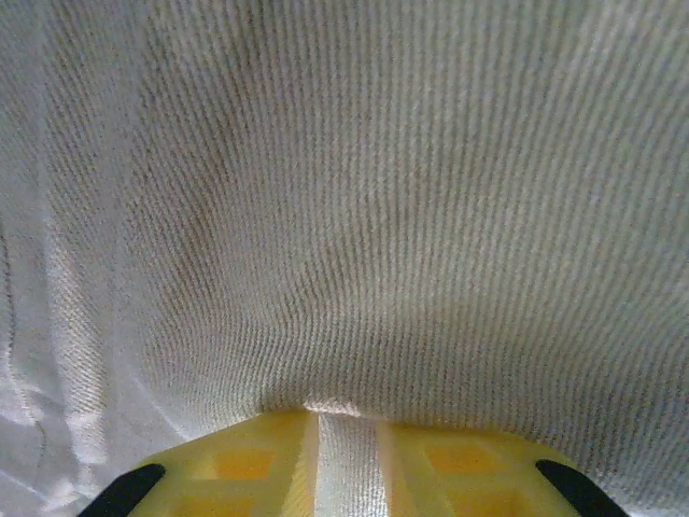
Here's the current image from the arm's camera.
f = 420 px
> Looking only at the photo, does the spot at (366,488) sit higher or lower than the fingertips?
In the photo, the spot at (366,488) appears lower than the fingertips.
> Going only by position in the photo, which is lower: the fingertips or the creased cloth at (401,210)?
In the photo, the fingertips appear lower than the creased cloth at (401,210).
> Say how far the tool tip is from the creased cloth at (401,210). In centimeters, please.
About 5.4 centimeters straight-line.
